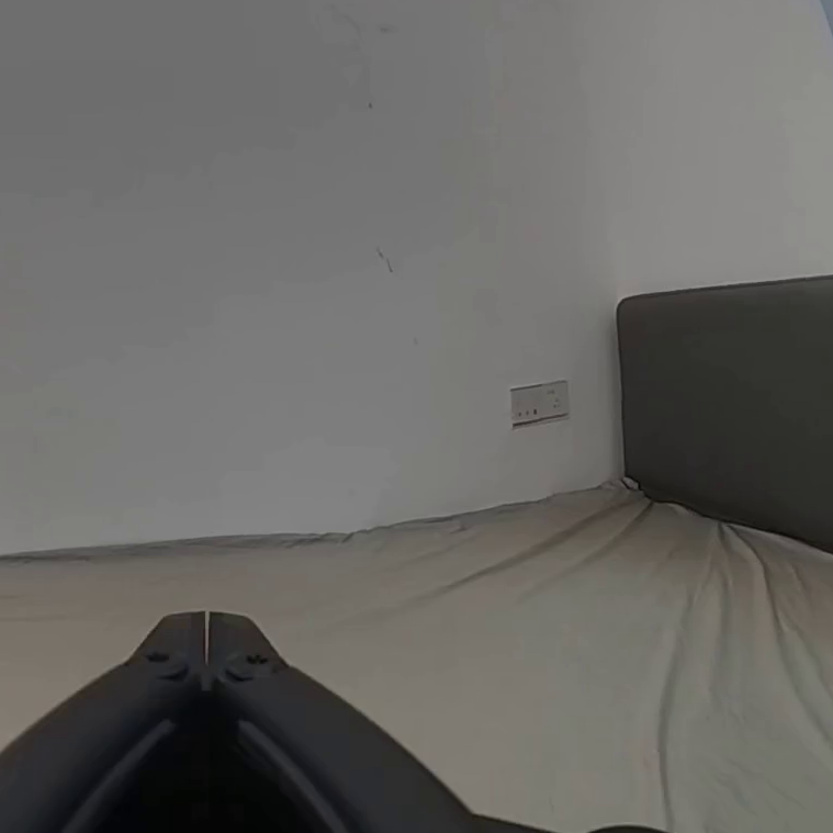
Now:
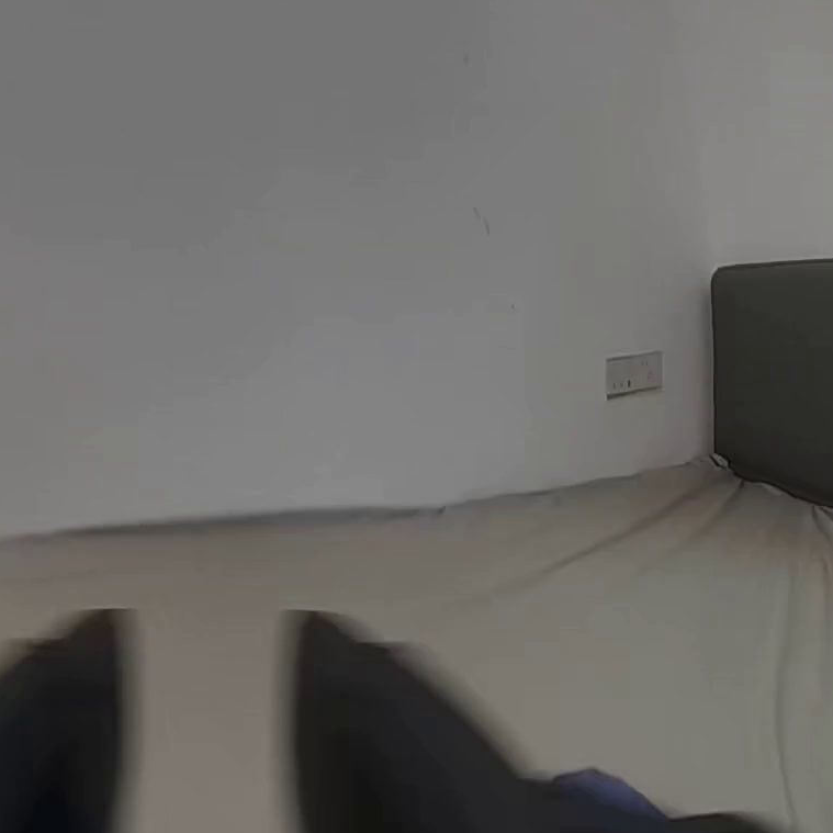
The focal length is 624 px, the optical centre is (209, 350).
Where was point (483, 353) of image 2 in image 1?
[387, 385]
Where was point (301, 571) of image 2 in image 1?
[203, 593]
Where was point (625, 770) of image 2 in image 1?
[499, 776]
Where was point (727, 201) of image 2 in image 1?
[632, 233]
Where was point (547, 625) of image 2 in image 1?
[436, 641]
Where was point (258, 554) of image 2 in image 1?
[168, 579]
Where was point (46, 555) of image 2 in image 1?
out of view
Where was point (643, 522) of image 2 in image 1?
[546, 544]
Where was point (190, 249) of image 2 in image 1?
[104, 288]
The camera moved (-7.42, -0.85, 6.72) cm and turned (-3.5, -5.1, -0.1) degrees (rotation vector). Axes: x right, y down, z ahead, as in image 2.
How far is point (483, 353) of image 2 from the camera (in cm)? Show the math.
Same point in image 1: (387, 385)
Lens distortion: too large to triangulate
Depth ≈ 135.9 cm
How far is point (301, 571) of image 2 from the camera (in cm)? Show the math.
Same point in image 1: (203, 593)
Lens distortion: too large to triangulate
Depth ≈ 114.1 cm
